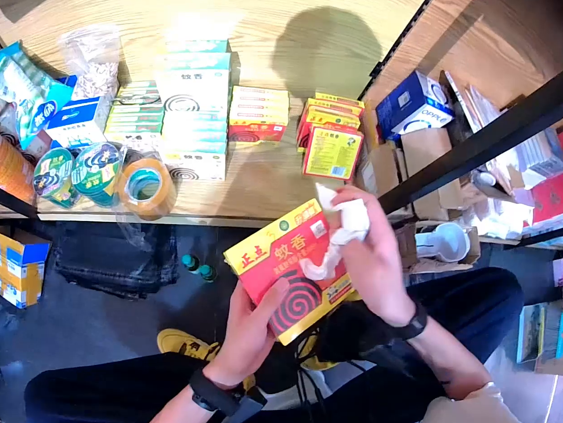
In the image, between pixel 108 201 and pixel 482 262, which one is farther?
pixel 482 262

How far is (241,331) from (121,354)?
1.620 feet

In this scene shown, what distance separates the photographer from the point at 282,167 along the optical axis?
0.722 metres

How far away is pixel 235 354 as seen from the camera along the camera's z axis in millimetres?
282

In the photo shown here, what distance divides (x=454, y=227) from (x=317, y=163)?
396 millimetres

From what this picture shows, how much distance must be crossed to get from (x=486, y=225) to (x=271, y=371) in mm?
720

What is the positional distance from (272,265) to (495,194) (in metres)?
0.598

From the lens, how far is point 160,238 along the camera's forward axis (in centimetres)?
72.2

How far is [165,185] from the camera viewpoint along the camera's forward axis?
557 mm

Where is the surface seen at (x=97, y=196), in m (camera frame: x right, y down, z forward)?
(-0.421, -0.047, 0.539)

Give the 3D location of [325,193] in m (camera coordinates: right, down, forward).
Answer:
(0.050, -0.022, 0.318)

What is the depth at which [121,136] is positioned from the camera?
1.752 ft

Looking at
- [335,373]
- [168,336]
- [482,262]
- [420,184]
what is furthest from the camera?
[482,262]

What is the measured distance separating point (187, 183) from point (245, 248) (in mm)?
416

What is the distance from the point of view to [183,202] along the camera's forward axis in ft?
2.132

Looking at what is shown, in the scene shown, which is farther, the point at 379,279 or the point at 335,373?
the point at 335,373

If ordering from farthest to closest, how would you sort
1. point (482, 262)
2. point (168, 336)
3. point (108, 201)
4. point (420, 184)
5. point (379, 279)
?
point (482, 262) → point (168, 336) → point (108, 201) → point (420, 184) → point (379, 279)

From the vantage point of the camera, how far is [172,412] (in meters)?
0.252

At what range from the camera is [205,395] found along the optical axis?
260 mm

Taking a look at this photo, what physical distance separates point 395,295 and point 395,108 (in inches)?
20.04

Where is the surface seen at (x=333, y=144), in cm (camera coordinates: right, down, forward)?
(12.9, -16.9, 67.6)

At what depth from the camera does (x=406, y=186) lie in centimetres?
45.3
